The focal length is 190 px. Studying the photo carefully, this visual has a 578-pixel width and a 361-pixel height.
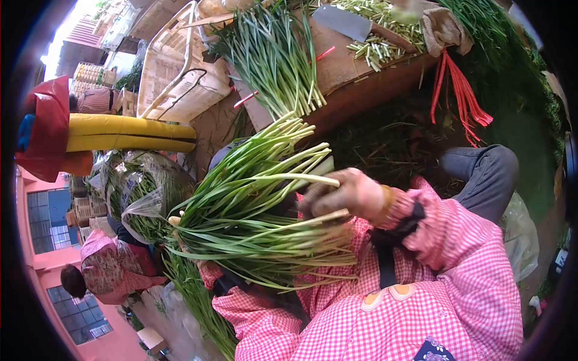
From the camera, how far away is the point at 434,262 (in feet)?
0.671

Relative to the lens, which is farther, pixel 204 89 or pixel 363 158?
pixel 204 89

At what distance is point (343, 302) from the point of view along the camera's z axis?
21.7 centimetres

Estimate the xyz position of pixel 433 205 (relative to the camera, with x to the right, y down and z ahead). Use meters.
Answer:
(0.188, 0.033, 0.198)

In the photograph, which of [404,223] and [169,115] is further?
[169,115]

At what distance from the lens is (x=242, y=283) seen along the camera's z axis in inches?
11.72

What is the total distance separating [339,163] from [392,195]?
421mm

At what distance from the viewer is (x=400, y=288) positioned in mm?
183

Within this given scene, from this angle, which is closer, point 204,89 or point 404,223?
point 404,223

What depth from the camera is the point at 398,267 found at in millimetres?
252

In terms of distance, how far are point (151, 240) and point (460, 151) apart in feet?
3.348

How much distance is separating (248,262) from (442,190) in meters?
0.744

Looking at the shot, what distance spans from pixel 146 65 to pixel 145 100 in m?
0.260

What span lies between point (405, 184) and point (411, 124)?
0.219m

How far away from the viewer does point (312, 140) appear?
2.227ft

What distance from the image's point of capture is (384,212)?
8.85 inches

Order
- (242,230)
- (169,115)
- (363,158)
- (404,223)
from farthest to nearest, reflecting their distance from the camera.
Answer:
(169,115) > (363,158) > (242,230) > (404,223)

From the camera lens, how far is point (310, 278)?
32.3 centimetres

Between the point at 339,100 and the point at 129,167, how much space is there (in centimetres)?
80.4

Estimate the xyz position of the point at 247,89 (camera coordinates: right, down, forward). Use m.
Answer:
(-0.133, -0.257, 0.465)

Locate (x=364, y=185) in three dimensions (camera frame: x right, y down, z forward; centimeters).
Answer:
(9.2, 0.6, 23.4)

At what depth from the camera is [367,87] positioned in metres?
0.434

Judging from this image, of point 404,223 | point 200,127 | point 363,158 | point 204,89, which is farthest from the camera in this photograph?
point 200,127
